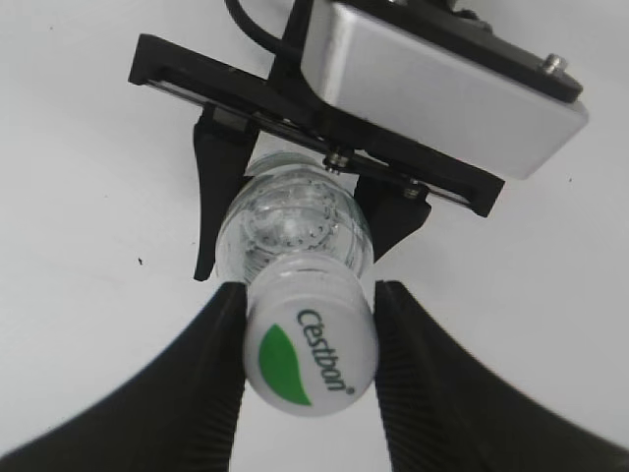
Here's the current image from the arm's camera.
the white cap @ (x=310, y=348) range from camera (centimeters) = 10.6
